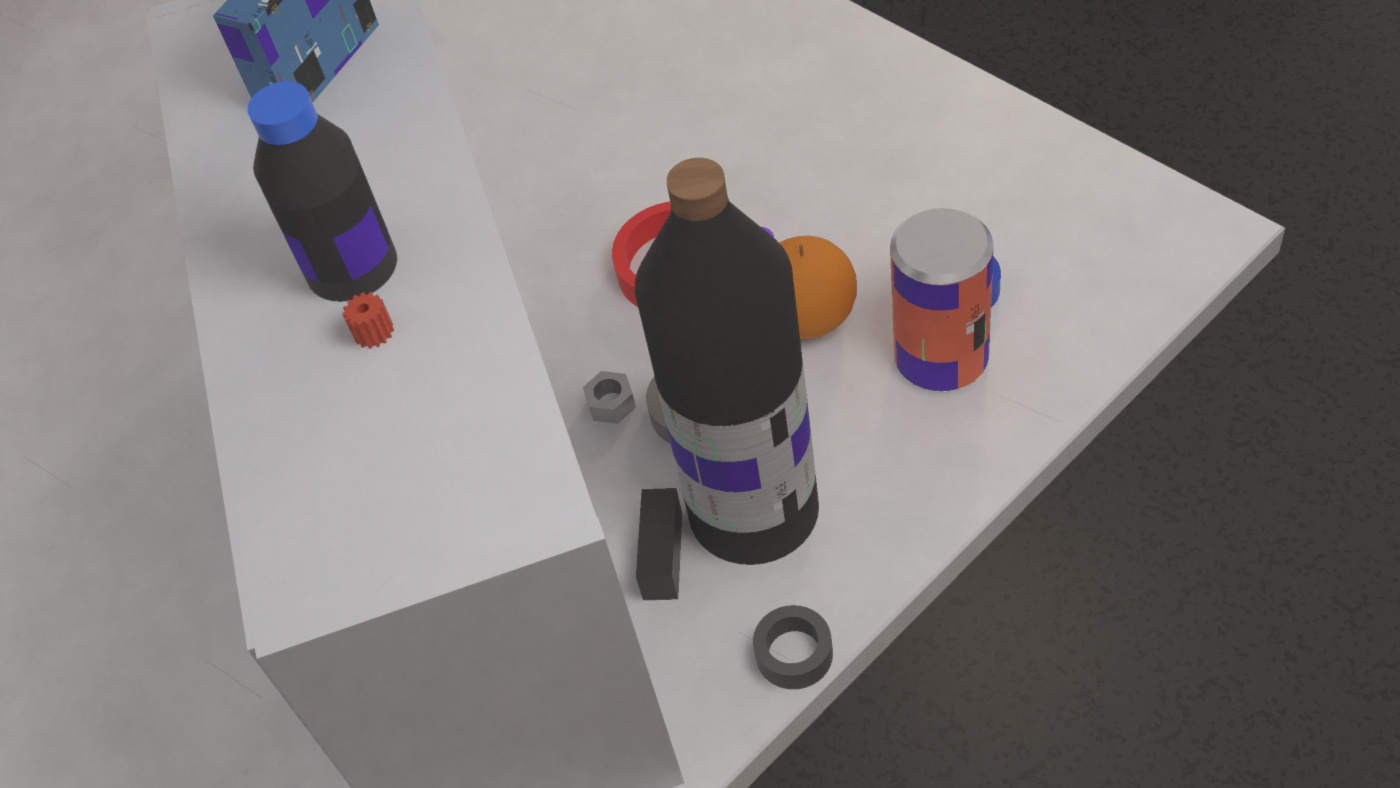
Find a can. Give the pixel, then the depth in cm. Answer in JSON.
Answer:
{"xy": [941, 298], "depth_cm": 99.4}

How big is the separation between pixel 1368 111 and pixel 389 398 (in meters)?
1.898

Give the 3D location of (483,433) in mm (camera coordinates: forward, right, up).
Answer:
(753, -105, -19)

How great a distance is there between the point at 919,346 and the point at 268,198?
0.457 metres

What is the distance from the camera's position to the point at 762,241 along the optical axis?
2.728 ft

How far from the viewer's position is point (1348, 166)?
2.189 meters

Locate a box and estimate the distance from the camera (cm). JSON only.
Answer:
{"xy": [293, 39], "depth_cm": 88.5}

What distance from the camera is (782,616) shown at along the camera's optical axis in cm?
96.5

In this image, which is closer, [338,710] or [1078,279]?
[338,710]

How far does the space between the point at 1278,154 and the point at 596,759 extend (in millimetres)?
1705

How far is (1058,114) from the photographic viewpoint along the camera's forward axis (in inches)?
48.28

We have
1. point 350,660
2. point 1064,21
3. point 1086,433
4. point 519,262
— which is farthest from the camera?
point 1064,21

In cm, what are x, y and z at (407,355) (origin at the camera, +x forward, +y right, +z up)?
(79.0, -14.9, 2.0)

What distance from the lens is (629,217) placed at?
1.216 metres

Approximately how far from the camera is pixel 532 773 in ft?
2.811

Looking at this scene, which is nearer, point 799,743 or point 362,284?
point 362,284

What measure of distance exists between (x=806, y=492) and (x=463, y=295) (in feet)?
0.926

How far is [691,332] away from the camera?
0.829 meters

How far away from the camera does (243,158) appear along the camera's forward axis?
2.939 ft
